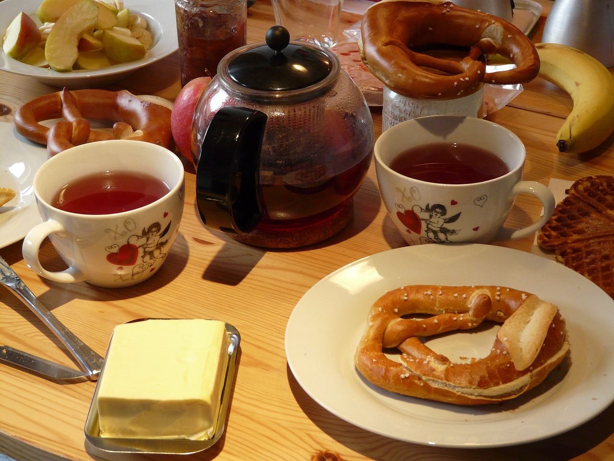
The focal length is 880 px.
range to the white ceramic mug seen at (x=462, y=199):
25.3 inches
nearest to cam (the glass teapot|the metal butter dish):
the metal butter dish
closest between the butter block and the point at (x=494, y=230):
the butter block
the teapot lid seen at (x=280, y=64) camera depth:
26.3 inches
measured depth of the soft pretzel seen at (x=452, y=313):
24.5 inches
